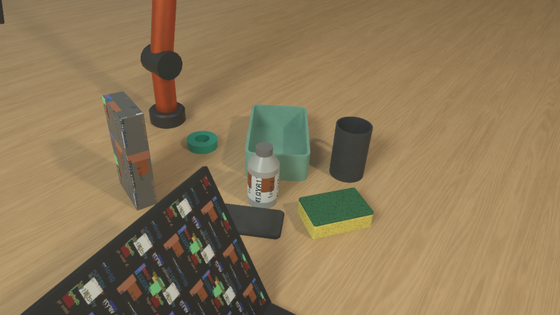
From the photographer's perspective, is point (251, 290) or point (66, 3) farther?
point (66, 3)

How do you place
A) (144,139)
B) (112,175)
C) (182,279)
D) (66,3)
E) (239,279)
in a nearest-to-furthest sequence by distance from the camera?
(182,279)
(239,279)
(144,139)
(112,175)
(66,3)

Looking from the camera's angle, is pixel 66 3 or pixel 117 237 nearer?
pixel 117 237

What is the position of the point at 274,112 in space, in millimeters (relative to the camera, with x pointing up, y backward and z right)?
(105, -968, -13)

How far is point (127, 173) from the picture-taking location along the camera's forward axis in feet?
2.286

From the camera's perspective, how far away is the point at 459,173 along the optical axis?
87.4cm

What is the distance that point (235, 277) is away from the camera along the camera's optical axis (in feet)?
1.696

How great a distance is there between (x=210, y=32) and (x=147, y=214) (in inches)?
50.65

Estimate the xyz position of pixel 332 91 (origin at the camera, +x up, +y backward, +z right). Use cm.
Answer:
(19.0, -118.6, 15.1)

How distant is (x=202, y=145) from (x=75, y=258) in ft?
1.112

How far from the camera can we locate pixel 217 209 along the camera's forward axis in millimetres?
502

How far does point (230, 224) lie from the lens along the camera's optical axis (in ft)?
1.706

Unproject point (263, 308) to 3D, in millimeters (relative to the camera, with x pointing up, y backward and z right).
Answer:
(-204, -555, -22)

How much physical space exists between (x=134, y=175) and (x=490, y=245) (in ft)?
2.013

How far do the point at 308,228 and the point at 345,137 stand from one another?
19.1 centimetres

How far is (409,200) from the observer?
2.593ft

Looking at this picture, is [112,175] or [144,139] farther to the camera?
[112,175]

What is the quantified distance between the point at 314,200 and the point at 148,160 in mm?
291

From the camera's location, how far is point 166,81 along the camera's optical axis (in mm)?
917

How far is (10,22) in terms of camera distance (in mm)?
1552

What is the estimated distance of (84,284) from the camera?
0.360 m

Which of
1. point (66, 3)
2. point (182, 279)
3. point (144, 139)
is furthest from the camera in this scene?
point (66, 3)

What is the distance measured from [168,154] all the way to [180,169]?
6.4cm
